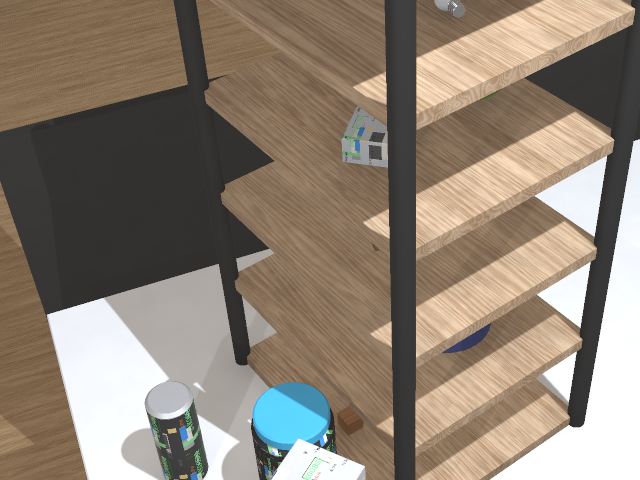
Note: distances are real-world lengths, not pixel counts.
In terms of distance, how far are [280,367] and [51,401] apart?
1059 millimetres

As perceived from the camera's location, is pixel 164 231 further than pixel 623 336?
Yes

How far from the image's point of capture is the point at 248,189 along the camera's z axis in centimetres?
113.9

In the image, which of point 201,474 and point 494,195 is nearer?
point 494,195

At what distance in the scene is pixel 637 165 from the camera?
1.58 meters

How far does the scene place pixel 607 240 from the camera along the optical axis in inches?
40.17

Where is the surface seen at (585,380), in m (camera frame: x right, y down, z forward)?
(0.301, 0.159, 1.161)

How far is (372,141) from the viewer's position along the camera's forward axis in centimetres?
91.9

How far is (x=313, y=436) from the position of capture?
1.05 metres

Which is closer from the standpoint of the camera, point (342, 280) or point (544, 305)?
point (342, 280)

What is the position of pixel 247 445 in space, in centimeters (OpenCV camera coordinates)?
(-8.7, 24.6, 122.7)

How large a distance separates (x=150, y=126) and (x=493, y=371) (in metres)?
0.65

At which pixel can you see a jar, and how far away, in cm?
[290,422], 106.3 cm

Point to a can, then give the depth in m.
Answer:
(176, 431), 1.115 m

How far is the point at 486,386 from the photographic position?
1.08 m

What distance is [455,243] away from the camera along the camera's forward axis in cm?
105.1

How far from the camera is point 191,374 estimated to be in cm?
131.7

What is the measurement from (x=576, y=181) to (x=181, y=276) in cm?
61.4

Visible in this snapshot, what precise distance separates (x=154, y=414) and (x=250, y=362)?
230 mm
